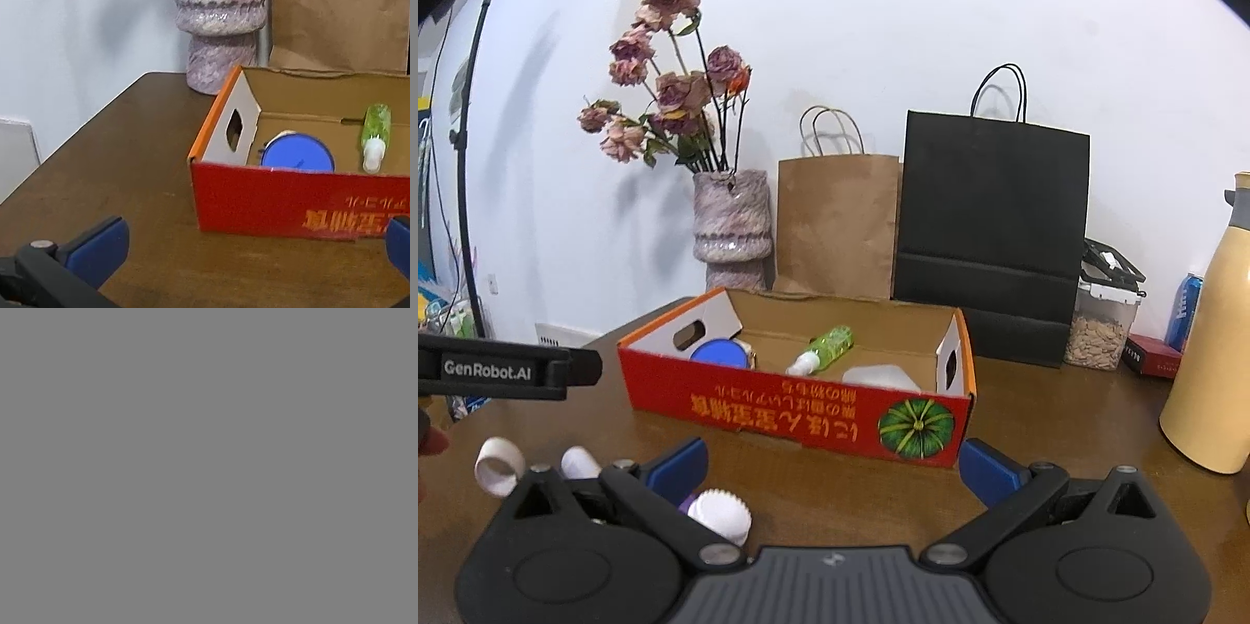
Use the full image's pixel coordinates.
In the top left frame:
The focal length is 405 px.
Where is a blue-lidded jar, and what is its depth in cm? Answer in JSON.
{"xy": [297, 152], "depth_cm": 36.6}
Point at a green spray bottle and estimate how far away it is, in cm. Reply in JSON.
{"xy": [376, 128], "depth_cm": 43.6}
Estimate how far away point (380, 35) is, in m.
0.537
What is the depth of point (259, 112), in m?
0.515
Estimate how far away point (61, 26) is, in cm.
71.4
